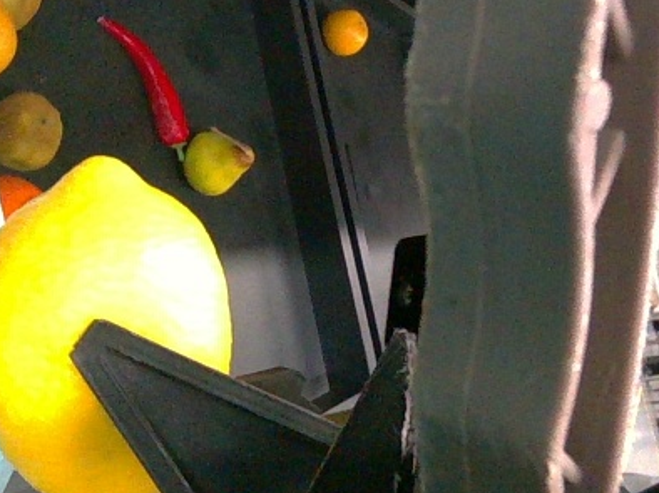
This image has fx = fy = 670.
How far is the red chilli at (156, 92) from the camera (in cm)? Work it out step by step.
True size ≈ 13.8 cm
Opposite edges: (120, 24), (183, 143)
Apparent size = sqrt((183 - 120)^2 + (143 - 24)^2) = 135 px
Depth = focal length * true size / apparent size = 670 * 13.8 / 135 = 68.5 cm
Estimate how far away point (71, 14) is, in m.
0.641
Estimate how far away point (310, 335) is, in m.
0.874
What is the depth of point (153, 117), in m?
0.715
